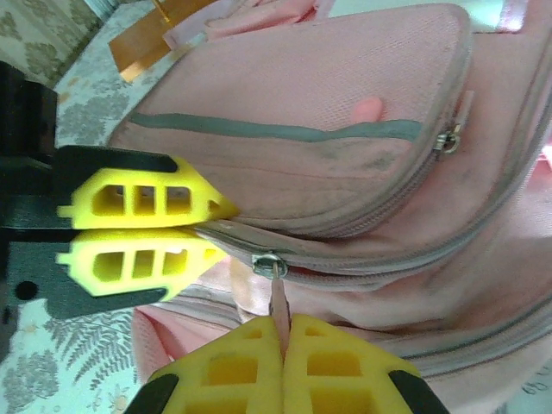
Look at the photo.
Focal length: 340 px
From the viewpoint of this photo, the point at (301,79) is 0.182 m away.
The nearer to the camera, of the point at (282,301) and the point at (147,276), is the point at (282,301).
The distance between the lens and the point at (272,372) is 0.063 m.
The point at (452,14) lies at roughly 0.155 m from the camera.
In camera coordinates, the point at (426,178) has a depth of 0.130 m.
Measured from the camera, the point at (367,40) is 0.174 m away.
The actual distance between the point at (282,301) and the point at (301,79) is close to 0.130 m.
